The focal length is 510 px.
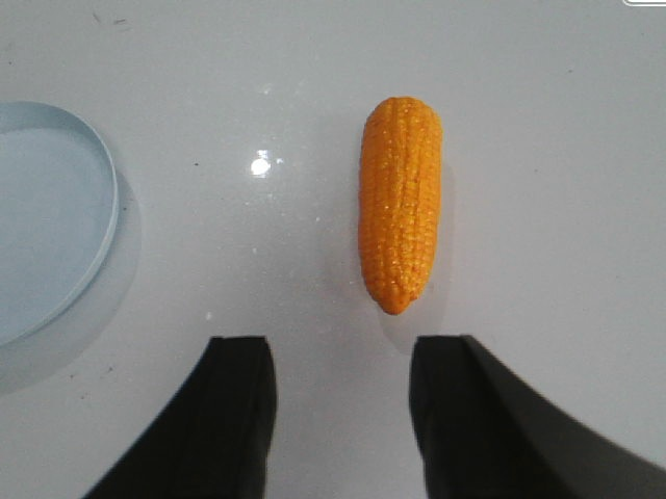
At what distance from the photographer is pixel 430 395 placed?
95 mm

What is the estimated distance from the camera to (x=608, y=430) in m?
0.276

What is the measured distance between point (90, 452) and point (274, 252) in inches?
6.14

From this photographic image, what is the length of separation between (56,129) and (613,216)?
0.386 metres

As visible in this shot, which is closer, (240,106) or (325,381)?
(325,381)

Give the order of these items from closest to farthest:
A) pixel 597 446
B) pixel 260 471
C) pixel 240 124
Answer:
pixel 597 446 → pixel 260 471 → pixel 240 124

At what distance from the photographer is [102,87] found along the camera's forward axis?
39.4 centimetres

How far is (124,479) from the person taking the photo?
0.242 feet

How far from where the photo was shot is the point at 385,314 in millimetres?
310

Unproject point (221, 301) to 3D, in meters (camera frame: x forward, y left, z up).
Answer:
(0.322, 0.068, -0.041)

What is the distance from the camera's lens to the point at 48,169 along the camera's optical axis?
36.8cm

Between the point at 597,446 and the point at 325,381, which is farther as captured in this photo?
the point at 325,381

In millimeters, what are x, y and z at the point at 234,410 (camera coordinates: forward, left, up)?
(88, 16, -29)

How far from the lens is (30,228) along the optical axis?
13.83 inches

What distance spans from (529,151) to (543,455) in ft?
0.990

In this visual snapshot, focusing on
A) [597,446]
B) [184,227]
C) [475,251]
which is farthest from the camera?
[184,227]

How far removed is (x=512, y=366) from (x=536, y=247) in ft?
0.246

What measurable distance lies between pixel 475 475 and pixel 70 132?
0.380 meters

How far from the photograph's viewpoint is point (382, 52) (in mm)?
384

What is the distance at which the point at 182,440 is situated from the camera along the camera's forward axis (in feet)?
0.267

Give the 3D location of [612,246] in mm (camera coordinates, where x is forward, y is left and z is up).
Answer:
(313, -171, -6)

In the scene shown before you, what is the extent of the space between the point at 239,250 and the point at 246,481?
260 millimetres

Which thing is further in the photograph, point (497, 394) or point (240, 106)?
point (240, 106)
